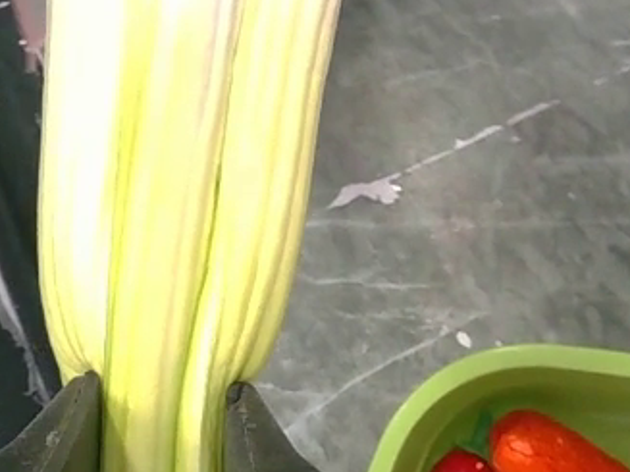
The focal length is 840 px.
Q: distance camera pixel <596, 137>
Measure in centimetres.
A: 40.7
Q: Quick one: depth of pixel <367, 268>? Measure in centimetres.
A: 41.2
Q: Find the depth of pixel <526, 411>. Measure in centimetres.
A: 35.9
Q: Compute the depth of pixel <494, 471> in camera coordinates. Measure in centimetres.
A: 36.3
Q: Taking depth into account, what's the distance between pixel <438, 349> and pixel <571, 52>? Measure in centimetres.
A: 15.1
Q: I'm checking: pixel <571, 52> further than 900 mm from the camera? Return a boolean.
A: False
